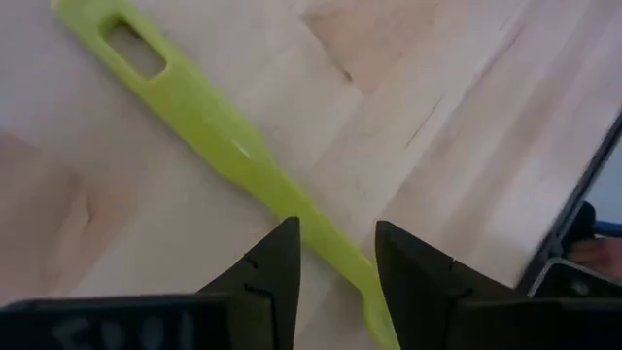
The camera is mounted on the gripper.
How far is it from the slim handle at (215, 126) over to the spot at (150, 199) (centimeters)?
3.6 centimeters
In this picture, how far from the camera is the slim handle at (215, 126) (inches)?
4.3 inches
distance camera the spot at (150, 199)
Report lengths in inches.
4.5 inches
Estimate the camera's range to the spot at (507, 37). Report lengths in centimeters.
17.6 centimeters
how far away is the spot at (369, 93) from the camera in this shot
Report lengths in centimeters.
14.5 centimeters
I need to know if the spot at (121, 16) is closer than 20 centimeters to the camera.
yes
